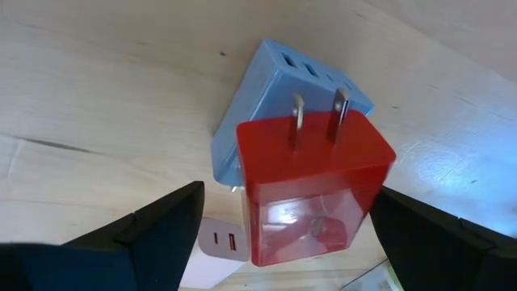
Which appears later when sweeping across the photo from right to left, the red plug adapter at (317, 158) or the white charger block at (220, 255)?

the white charger block

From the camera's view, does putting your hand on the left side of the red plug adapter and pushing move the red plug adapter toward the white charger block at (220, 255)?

no

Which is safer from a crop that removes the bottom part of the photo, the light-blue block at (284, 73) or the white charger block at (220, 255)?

the light-blue block

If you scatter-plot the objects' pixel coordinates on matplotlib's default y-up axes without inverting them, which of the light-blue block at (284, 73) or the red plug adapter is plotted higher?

the red plug adapter

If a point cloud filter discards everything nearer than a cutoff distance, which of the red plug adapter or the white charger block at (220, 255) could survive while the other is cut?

the white charger block

